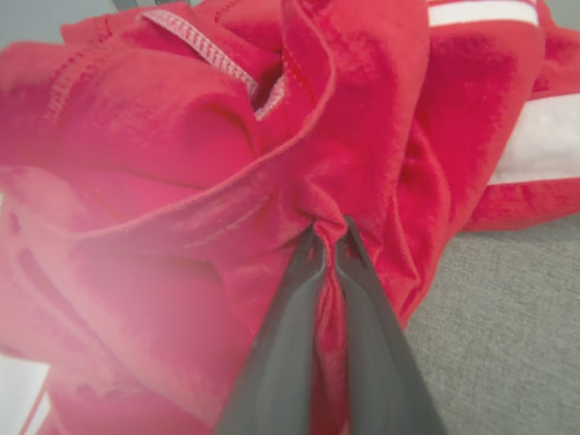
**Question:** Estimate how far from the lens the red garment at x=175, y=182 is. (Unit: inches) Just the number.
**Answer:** 3.5

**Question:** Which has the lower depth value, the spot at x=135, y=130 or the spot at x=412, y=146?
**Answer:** spot at x=135, y=130

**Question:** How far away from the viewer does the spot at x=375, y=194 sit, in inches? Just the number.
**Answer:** 3.7

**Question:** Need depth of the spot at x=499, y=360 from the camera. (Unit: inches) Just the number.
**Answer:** 3.6

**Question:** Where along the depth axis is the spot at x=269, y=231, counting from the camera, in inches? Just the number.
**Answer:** 3.7

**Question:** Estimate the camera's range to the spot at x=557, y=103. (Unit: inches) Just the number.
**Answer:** 3.6

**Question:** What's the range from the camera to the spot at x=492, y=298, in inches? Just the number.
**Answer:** 4.0

